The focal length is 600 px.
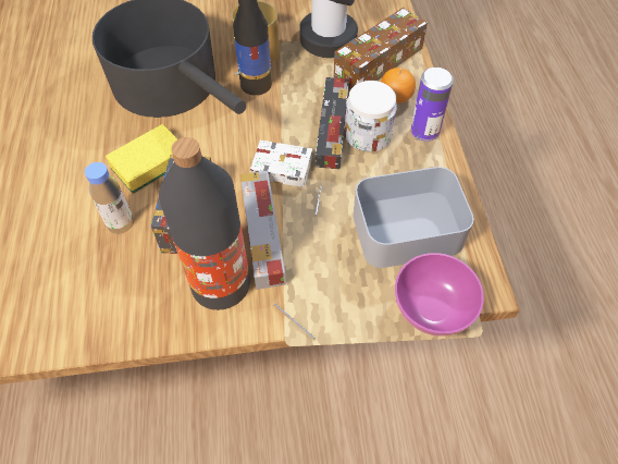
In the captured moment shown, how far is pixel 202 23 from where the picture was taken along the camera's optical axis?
1.089 m

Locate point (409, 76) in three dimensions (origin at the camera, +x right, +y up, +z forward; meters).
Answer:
(0.183, 0.282, 1.067)

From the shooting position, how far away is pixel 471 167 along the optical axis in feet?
6.348

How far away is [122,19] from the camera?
1.102 meters

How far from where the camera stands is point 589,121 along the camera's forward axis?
2045mm

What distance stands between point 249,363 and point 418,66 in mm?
873

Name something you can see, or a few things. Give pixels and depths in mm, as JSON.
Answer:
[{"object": "bin", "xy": [410, 216], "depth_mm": 967}, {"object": "bottle", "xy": [205, 227], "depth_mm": 700}, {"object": "pot", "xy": [155, 46], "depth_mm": 1183}, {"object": "box", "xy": [380, 48], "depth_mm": 1092}]

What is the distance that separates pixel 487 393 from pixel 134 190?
104.2cm

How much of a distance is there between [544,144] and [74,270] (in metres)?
1.613

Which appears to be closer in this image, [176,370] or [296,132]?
[296,132]

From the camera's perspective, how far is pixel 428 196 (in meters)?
0.988

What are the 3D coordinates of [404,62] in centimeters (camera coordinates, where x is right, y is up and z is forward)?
(19.0, 33.8, 116.9)

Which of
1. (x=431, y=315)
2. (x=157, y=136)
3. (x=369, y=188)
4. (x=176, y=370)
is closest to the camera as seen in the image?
(x=431, y=315)

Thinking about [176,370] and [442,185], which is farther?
[176,370]

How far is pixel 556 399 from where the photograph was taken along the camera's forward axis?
5.011ft

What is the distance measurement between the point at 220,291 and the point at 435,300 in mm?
315

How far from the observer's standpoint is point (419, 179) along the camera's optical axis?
0.954 metres

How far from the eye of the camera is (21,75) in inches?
45.11
